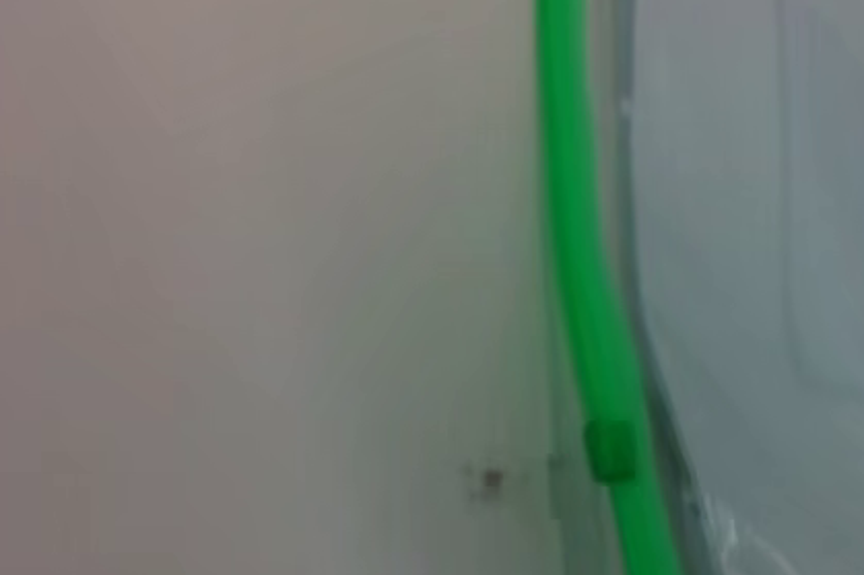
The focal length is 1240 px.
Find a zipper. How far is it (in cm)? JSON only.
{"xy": [580, 285], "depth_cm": 22.6}
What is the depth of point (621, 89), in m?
0.245
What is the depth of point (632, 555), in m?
0.217
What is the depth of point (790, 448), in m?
0.247
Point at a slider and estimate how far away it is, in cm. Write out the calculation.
Position in the image: (611, 448)
Edges: (606, 419), (615, 483)
Size in pixels = √((615 - 606)² + (483 - 419)²) = 65 px
Physical size ≈ 1.1 cm
Distance = focal length · physical size / size in pixels = 1240 · 1.1 / 65 = 21.0 cm
